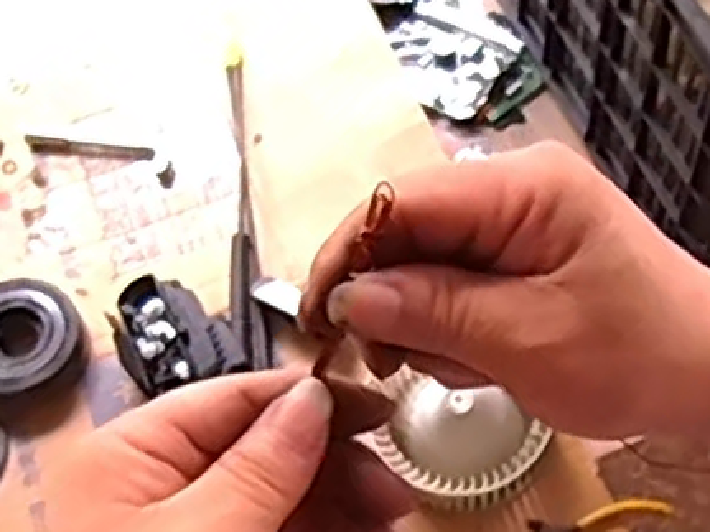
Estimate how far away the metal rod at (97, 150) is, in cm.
96.1
